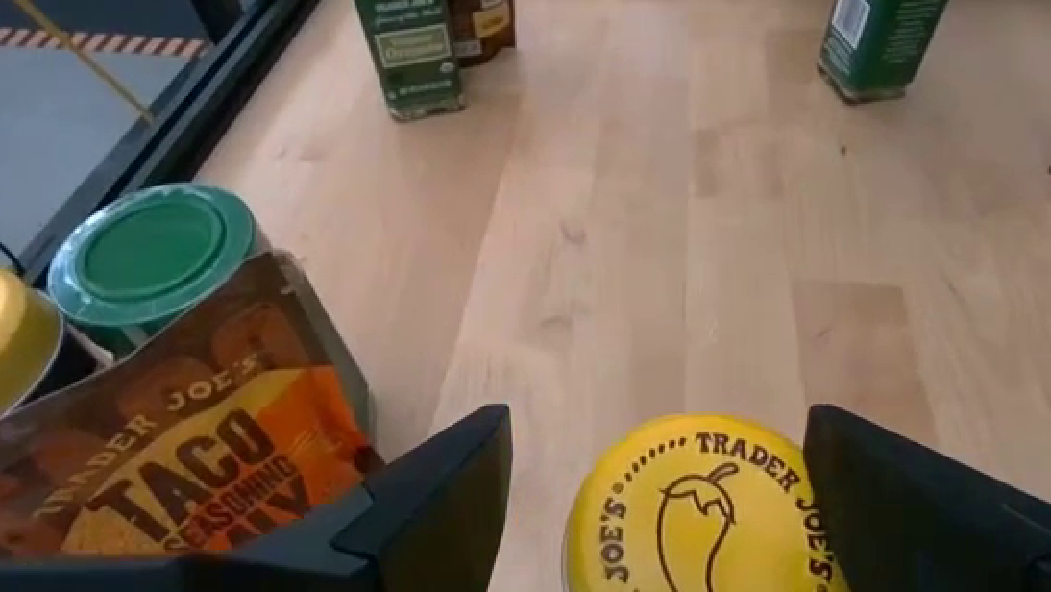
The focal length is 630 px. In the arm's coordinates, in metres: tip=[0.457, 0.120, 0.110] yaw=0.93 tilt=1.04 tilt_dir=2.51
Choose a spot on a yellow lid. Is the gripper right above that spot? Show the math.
Yellow lid: at (708, 546)
Spot straight below the gripper: (657, 447)
Gap right in the picture ~ 0.007 m
Gap up in the picture ~ -0.018 m
Picture right, in the arm's axes = (cos(yaw), sin(yaw)) = (cos(0.93), sin(0.93)) = (0.598, 0.802)
Picture up, in the arm's axes = (-sin(yaw), cos(yaw)) = (-0.802, 0.598)
Move = gap right * picture right + gap up * picture up = 0.007 * (0.598, 0.802) + (-0.018) * (-0.802, 0.598) = (0.019, -0.005) m
Goal = tip + move = (0.457, 0.120) + (0.019, -0.005) = (0.476, 0.115) m
Length of the move = sqrt(0.019**2 + (-0.005)**2) = 0.01965 m
Lined up (within 0.02 m)? 0.01965 < 0.02, so yes
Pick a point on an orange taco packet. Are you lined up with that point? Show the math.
Orange taco packet: at (173, 460)
Spot straight below the gripper: (657, 447)
Gap right in the picture ~ -0.105 m
Gap up in the picture ~ 0.009 m (measured in the arm's xy plane; from this camera angle, the point appears below the landing spot)
Picture right, in the arm's axes = (cos(yaw), sin(yaw)) = (cos(0.93), sin(0.93)) = (0.598, 0.802)
Picture up, in the arm's axes = (-sin(yaw), cos(yaw)) = (-0.802, 0.598)
Move = gap right * picture right + gap up * picture up = -0.105 * (0.598, 0.802) + 0.009 * (-0.802, 0.598) = (-0.070, -0.079) m
Goal = tip + move = (0.457, 0.120) + (-0.070, -0.079) = (0.387, 0.041) m
Length of the move = sqrt((-0.070)**2 + (-0.079)**2) = 0.106 m
Lined up (within 0.02 m)? 0.106 >= 0.02, so no
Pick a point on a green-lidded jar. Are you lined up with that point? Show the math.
Green-lidded jar: at (154, 260)
Spot straight below the gripper: (657, 447)
Gap right in the picture ~ -0.112 m
Gap up in the picture ~ 0.046 m
Picture right, in the arm's axes = (cos(yaw), sin(yaw)) = (cos(0.93), sin(0.93)) = (0.598, 0.802)
Picture up, in the arm's axes = (-sin(yaw), cos(yaw)) = (-0.802, 0.598)
Move = gap right * picture right + gap up * picture up = -0.112 * (0.598, 0.802) + 0.046 * (-0.802, 0.598) = (-0.104, -0.062) m
Goal = tip + move = (0.457, 0.120) + (-0.104, -0.062) = (0.353, 0.058) m
Length of the move = sqrt((-0.104)**2 + (-0.062)**2) = 0.121 m
Lined up (within 0.02 m)? 0.121 >= 0.02, so no
